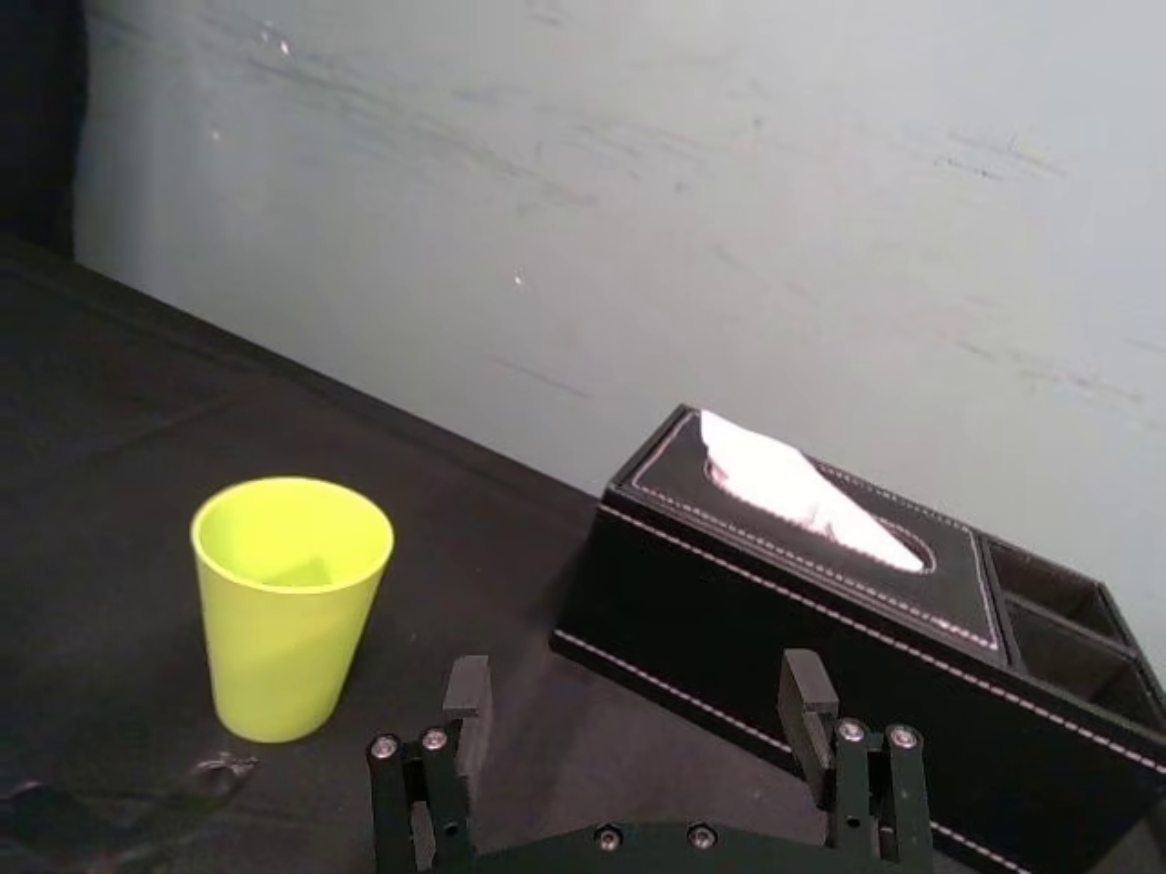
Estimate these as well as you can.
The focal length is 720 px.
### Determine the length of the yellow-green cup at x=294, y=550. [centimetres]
I'd put the yellow-green cup at x=294, y=550 at 9.5 centimetres.

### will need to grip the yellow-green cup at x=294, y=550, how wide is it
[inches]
2.2 inches or so.

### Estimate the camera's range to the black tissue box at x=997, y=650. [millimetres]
The camera is 277 millimetres from the black tissue box at x=997, y=650.

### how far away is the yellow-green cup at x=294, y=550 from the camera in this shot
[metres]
Roughly 0.277 metres.

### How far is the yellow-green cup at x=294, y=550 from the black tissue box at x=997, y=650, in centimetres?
approx 27.6 centimetres

